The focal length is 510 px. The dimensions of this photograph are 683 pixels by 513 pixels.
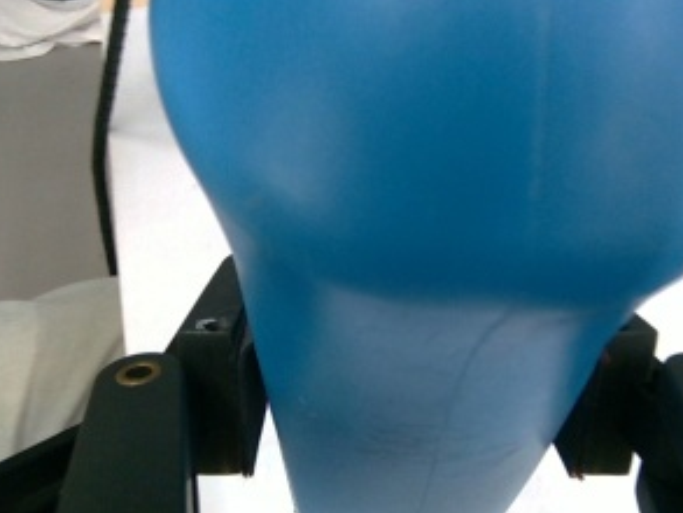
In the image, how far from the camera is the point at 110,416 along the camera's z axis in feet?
0.196

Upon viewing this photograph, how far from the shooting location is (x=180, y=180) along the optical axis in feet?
1.267

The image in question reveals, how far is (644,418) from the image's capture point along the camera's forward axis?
0.236 ft

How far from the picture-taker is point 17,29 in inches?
60.35

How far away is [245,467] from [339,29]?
0.218ft

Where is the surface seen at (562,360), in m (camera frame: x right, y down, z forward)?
(0.024, 0.011, 0.054)

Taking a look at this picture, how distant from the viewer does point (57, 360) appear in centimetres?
44.1

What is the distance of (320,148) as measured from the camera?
4.0 cm

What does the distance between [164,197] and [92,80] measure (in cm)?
138.3

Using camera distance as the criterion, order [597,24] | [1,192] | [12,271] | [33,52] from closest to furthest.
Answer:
[597,24] < [12,271] < [1,192] < [33,52]

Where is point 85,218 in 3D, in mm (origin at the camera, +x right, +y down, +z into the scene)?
(-612, -92, 1209)

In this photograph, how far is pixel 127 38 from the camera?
1.635 feet

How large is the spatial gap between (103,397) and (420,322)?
0.137 ft

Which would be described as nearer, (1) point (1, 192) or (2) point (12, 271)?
(2) point (12, 271)

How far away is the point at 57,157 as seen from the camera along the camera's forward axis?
1.325m

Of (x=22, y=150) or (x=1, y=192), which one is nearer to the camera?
(x=1, y=192)
